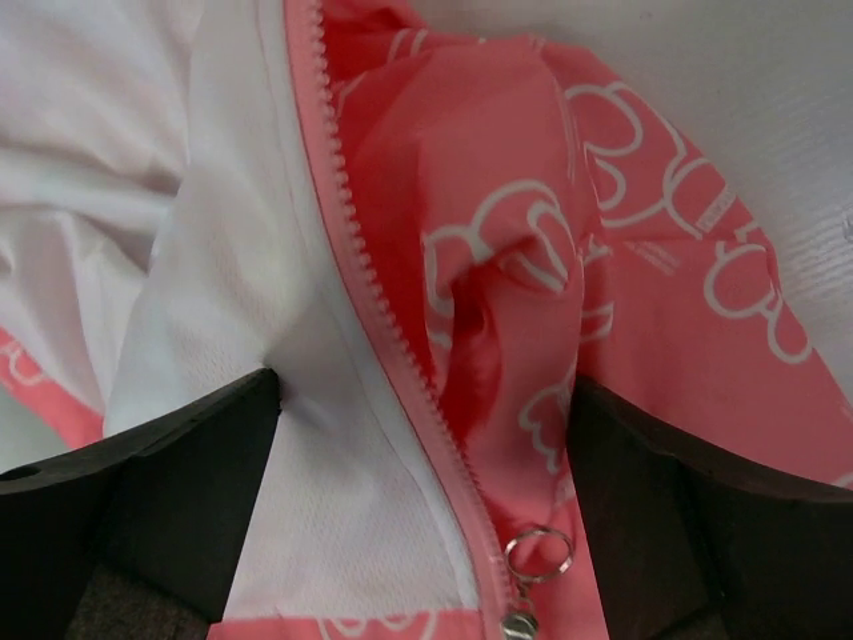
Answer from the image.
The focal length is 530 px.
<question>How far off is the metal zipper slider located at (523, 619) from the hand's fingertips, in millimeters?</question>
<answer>The distance from the fingertips to the metal zipper slider located at (523, 619) is 74 mm.</answer>
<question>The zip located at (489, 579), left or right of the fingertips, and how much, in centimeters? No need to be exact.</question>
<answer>Centering the tool tip on the zip located at (489, 579) calls for a sideways translation of 2 cm to the right.</answer>
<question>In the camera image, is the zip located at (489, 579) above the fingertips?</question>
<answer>No.</answer>
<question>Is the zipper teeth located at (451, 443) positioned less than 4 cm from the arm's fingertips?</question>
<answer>Yes.</answer>
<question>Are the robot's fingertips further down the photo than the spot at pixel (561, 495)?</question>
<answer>No.</answer>
